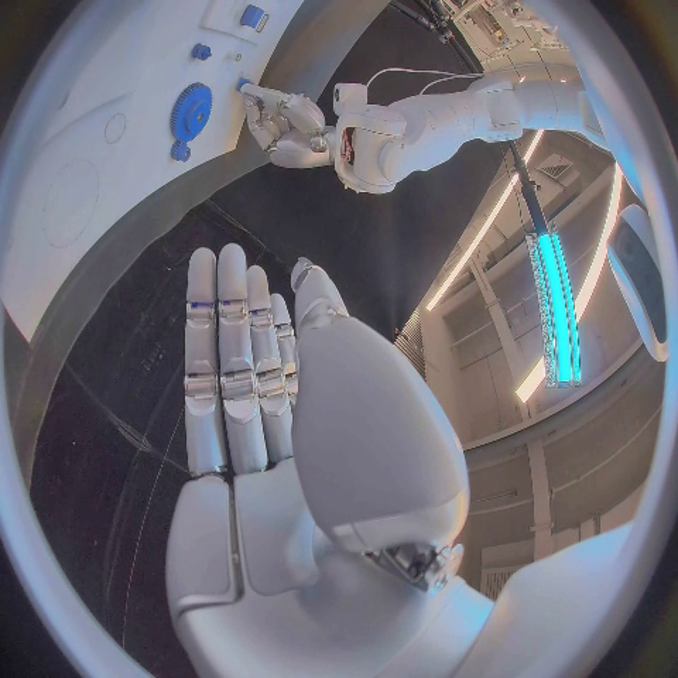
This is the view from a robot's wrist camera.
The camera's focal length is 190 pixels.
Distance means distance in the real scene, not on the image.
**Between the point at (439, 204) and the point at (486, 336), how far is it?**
6.9 feet.

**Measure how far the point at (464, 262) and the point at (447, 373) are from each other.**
3.8 feet.

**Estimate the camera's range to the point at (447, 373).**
7.1 feet.

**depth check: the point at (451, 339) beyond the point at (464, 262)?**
Yes.

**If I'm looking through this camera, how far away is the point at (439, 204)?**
3.1 feet.

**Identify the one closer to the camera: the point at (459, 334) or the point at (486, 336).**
The point at (486, 336).

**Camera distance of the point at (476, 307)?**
8.0 feet.

